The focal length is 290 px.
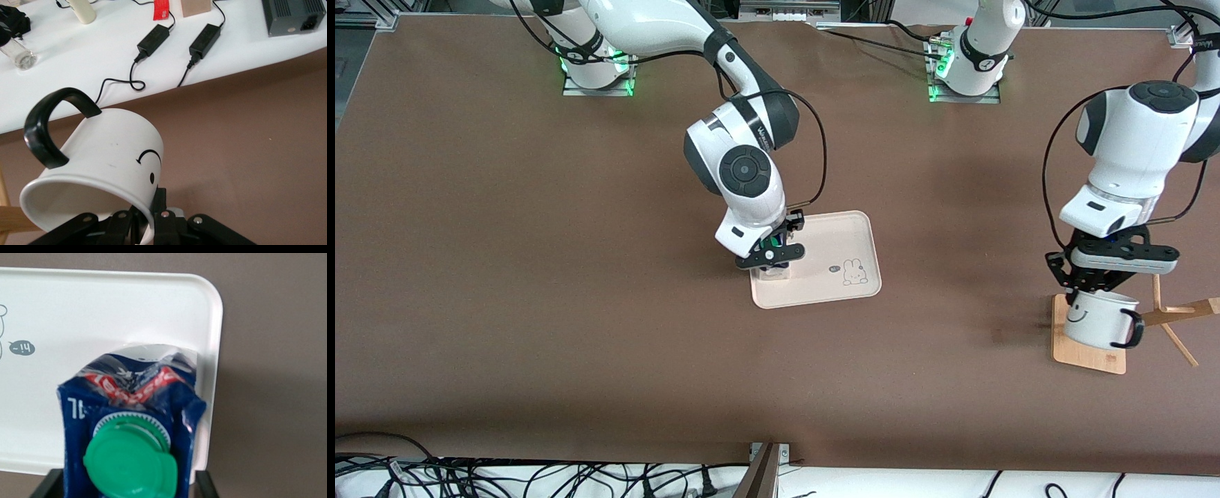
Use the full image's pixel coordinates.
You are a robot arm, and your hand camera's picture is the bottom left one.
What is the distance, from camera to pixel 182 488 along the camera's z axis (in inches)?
4.78

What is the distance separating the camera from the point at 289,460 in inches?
12.34

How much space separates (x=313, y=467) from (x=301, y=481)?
20mm

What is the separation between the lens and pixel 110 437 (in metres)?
0.112

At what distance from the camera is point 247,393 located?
11.84 inches

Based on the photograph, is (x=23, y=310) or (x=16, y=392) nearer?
(x=23, y=310)

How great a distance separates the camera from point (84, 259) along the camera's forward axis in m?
0.281

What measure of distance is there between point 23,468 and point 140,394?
274mm

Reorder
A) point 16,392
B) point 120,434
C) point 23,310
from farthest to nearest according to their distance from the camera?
point 16,392 → point 23,310 → point 120,434

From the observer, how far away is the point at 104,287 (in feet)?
0.935

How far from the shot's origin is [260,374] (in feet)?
0.972

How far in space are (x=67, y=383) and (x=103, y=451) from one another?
3.4 cm

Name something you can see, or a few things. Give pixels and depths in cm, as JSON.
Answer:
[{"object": "tray", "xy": [22, 403], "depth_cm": 31.6}, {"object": "dark-blue milk", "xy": [126, 444], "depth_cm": 11.2}]

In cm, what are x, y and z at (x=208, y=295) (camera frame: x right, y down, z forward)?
(4.3, -7.6, 28.1)

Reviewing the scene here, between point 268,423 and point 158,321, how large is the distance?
156mm

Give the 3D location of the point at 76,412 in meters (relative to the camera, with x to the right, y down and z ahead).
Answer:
(-0.037, 0.015, 0.120)

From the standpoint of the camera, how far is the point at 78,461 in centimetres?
12.0

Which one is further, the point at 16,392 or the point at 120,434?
the point at 16,392
